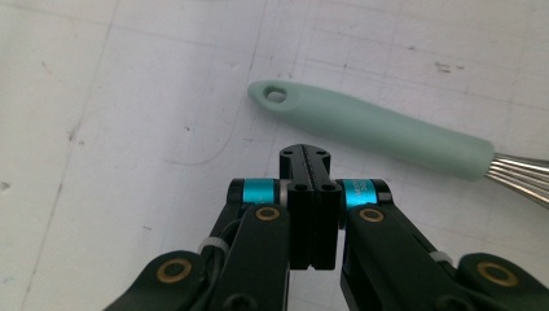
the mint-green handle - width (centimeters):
2.2
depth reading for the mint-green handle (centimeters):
14.9
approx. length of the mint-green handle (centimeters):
13.7
